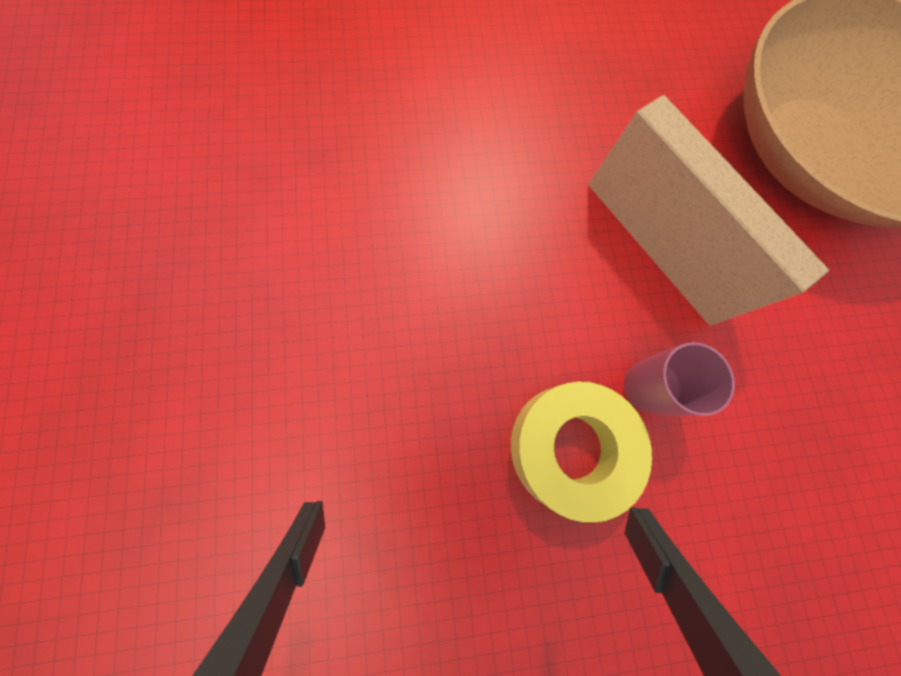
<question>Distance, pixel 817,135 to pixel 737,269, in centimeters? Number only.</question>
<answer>16.3</answer>
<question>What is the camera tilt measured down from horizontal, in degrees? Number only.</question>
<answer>76</answer>
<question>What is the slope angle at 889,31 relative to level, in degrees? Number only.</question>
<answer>57</answer>
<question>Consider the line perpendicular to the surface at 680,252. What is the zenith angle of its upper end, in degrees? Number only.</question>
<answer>90</answer>
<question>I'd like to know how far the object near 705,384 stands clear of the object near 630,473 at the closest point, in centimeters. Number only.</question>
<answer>0.8</answer>
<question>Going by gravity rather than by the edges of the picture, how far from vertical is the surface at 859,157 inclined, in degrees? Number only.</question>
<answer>90</answer>
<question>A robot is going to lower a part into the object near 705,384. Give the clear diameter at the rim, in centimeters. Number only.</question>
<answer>3.1</answer>
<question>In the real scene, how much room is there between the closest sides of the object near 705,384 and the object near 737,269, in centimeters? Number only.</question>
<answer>3.7</answer>
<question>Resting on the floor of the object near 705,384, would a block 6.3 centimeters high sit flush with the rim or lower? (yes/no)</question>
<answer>No.</answer>
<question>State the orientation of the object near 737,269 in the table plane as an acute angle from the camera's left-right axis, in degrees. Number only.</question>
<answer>54</answer>
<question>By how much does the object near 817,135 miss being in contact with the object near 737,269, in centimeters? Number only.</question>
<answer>5.2</answer>
